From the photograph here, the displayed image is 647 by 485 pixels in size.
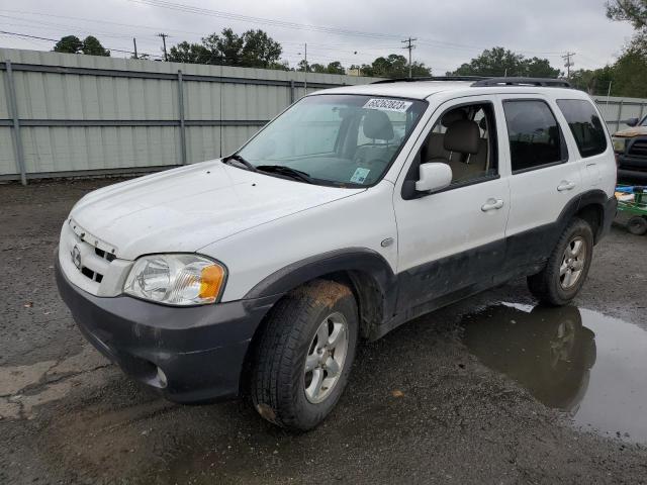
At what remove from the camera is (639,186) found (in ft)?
28.2

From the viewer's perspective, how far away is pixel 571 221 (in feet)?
15.3

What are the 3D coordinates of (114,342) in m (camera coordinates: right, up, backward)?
(-0.98, -0.47, -2.50)

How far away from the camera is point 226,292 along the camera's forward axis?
2.40 metres

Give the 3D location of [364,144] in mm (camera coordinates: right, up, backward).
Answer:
(265, 632, -3461)

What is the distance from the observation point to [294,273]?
2572 millimetres

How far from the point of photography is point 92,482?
2.54 meters

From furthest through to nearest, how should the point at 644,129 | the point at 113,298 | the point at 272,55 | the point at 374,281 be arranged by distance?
the point at 272,55 → the point at 644,129 → the point at 374,281 → the point at 113,298

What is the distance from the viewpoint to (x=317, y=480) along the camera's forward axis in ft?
8.56

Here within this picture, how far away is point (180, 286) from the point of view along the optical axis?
2395 millimetres

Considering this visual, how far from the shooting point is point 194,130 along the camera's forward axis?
11977 mm

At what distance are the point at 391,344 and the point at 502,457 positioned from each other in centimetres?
140

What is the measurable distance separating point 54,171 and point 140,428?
349 inches

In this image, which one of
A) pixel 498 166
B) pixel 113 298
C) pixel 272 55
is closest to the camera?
pixel 113 298

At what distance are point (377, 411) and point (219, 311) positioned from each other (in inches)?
52.7

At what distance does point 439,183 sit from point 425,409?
4.49 feet

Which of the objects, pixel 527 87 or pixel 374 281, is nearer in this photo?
pixel 374 281

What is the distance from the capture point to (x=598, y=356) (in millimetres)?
4051

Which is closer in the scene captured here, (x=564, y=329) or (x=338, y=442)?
(x=338, y=442)

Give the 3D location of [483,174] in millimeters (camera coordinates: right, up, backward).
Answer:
(1142, 486, -3809)

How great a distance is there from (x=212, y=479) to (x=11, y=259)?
14.4 ft

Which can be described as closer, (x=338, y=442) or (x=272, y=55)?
(x=338, y=442)

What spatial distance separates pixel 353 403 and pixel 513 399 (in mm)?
1027
